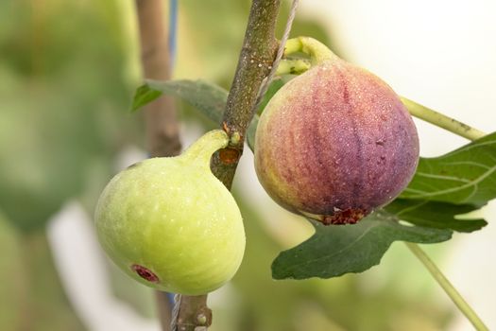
Prompt: Could you tell me how far apart the green leaf at pixel (350, 247) and the fig stem at pixel (441, 120) really are? (Unit: centimetres)
Response: About 5.3cm.

Prompt: is the fig stem at pixel (441, 120) closer than 20cm to the camera
Response: No.

Prompt: Work out whether the ripe fig at pixel (334, 142) or the green leaf at pixel (350, 247) is the more distant one.
Response: The green leaf.

Prompt: Looking at this photo, what's the depth of pixel (230, 212)? (Unit: centimetres)
Response: About 31.8cm.

